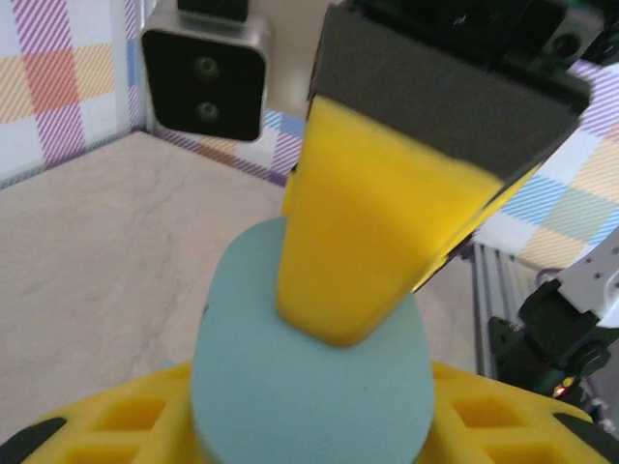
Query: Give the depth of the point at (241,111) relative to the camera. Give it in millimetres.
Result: about 138 mm
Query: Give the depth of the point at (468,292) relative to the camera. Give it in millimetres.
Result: about 615 mm
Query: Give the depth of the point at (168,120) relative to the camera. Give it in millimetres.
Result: about 143 mm
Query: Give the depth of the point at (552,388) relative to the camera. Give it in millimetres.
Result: about 437 mm
